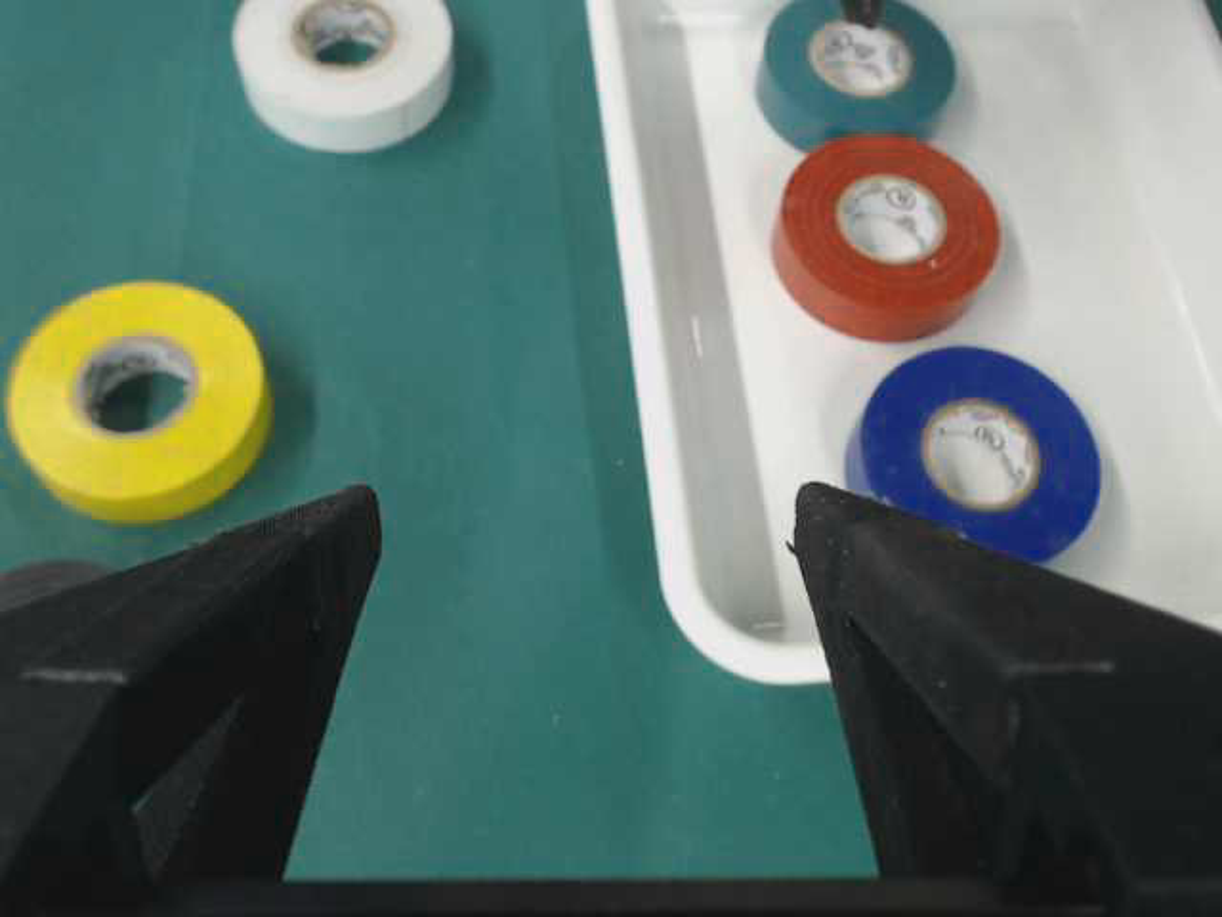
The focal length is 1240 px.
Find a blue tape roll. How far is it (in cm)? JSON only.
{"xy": [974, 402], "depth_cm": 37.5}
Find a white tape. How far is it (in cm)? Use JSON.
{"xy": [340, 75], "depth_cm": 41.1}
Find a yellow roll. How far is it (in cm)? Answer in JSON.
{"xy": [111, 335], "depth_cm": 36.1}
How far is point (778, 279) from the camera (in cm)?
41.2
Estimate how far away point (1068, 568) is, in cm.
37.4
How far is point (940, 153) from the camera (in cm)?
41.6
